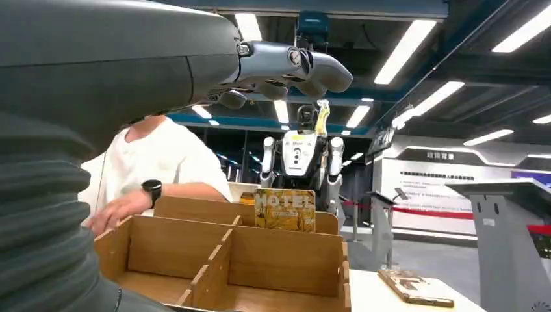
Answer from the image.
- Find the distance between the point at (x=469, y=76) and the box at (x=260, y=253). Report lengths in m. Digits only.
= 4.20
